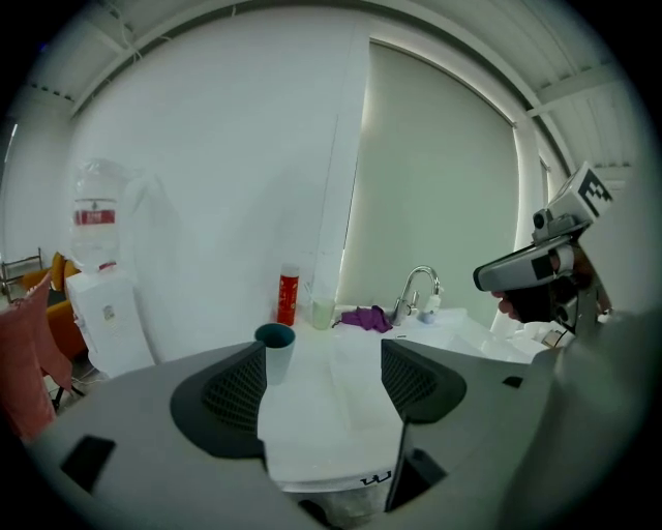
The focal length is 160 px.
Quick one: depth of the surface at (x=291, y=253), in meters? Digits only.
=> 0.556
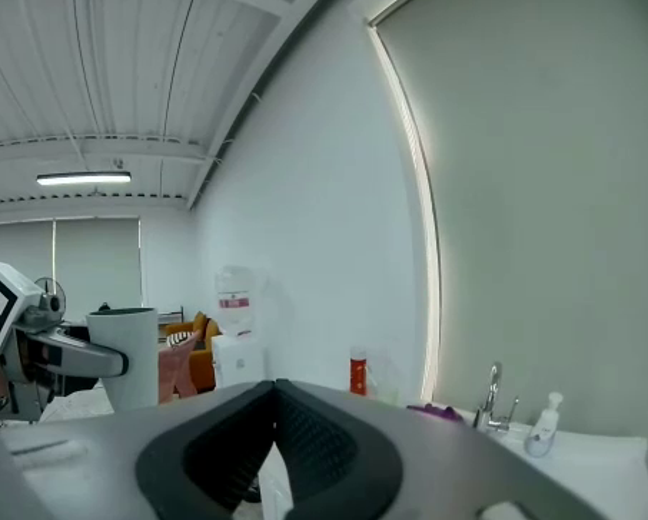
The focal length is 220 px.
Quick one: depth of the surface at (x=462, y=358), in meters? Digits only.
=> 0.696
